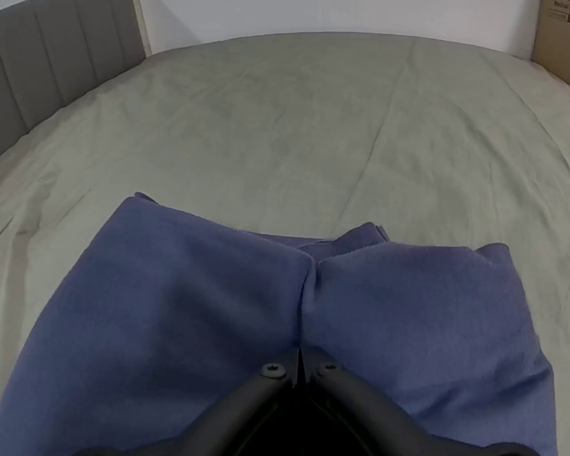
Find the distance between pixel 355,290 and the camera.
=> 4.4 inches, roughly.
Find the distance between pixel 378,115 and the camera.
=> 11.7 inches, roughly.
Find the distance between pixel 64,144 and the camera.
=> 14.5 inches, roughly.
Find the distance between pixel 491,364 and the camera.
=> 3.6 inches, roughly.
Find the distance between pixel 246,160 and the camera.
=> 9.9 inches, roughly.
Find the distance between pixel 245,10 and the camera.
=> 33.1 inches, roughly.
